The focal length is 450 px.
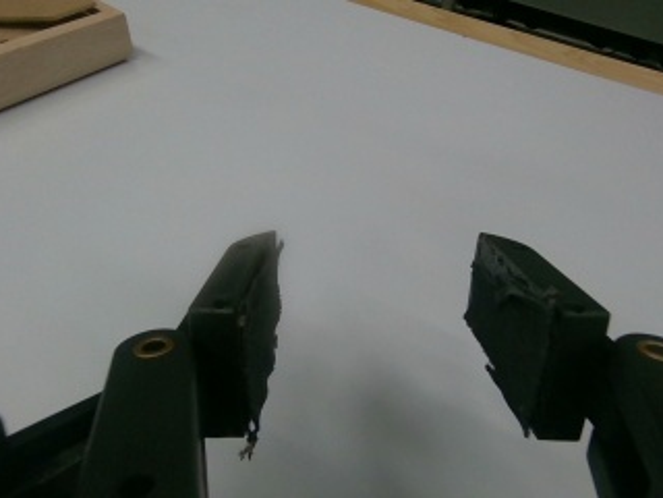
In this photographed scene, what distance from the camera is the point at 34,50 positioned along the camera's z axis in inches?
9.21

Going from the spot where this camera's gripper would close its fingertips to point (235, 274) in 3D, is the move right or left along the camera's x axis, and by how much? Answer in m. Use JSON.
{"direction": "left", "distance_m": 0.026}

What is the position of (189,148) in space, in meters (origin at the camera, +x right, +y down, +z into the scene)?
(-0.075, -0.053, 0.236)

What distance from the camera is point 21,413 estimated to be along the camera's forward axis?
14.3 cm

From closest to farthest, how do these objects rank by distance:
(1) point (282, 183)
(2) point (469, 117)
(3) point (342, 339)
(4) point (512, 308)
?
(4) point (512, 308) → (3) point (342, 339) → (1) point (282, 183) → (2) point (469, 117)

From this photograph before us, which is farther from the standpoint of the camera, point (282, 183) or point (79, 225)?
point (282, 183)

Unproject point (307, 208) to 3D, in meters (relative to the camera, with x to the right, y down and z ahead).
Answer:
(-0.011, -0.019, 0.217)

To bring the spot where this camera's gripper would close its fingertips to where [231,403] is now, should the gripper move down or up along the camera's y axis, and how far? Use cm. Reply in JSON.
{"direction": "down", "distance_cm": 1.9}

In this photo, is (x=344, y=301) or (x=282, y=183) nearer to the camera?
(x=344, y=301)

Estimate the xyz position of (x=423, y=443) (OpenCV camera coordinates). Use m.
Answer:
(0.031, 0.065, 0.151)

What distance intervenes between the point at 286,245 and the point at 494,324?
4.85 inches

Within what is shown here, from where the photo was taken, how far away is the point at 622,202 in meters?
0.25

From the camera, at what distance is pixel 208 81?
0.28m

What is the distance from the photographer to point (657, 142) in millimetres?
291

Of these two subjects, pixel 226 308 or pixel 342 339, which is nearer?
pixel 226 308

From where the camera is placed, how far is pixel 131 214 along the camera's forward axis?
20.2cm

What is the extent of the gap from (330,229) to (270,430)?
0.10 m

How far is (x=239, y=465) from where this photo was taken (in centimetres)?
14.0

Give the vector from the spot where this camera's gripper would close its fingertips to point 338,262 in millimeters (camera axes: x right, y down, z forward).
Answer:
(-5, -1, 85)

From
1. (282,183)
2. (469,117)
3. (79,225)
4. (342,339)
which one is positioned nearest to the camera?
(342,339)

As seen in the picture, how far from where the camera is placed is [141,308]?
17.3 cm

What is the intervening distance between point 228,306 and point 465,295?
14.2 centimetres

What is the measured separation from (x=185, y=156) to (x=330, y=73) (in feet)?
0.41

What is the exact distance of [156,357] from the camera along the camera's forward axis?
0.07 meters

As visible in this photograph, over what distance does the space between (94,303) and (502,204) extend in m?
0.20

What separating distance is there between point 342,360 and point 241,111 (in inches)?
6.52

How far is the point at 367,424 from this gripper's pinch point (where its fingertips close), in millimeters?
67
